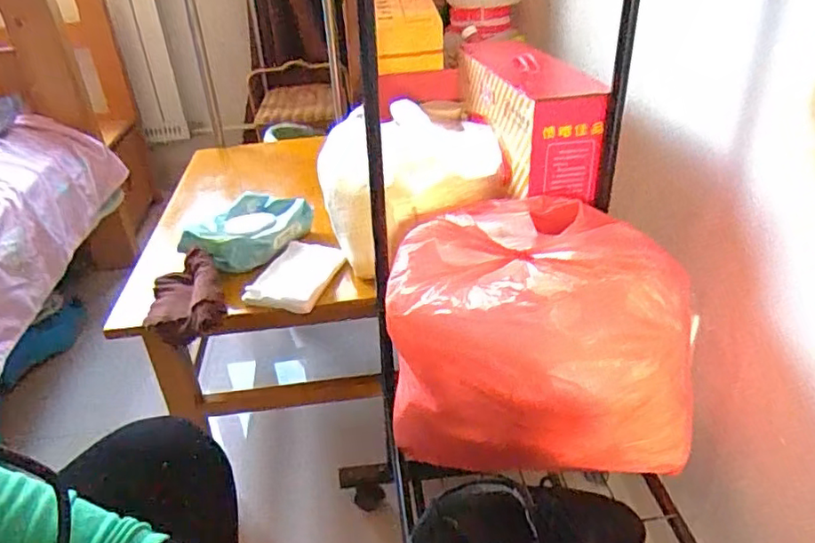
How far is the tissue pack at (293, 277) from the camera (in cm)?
85.5
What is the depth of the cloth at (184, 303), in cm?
82.6
